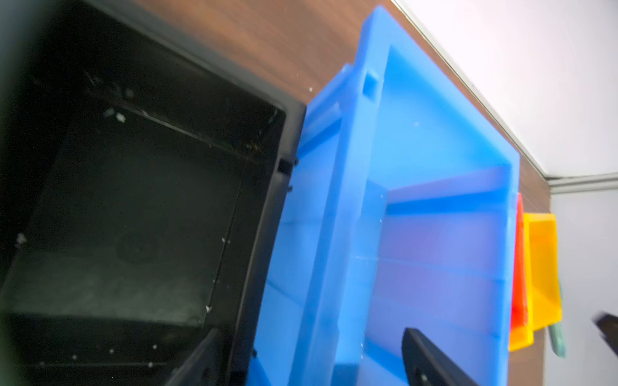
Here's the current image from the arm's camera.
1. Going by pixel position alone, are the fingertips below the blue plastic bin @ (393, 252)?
Yes.
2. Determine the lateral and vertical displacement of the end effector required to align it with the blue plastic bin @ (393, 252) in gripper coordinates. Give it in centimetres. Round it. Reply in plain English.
Shift 9 centimeters to the right and 5 centimeters down.
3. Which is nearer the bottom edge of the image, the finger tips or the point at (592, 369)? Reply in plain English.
The point at (592, 369) is closer to the bottom edge than the finger tips.
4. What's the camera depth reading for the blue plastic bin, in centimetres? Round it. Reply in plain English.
It's 22 centimeters away.
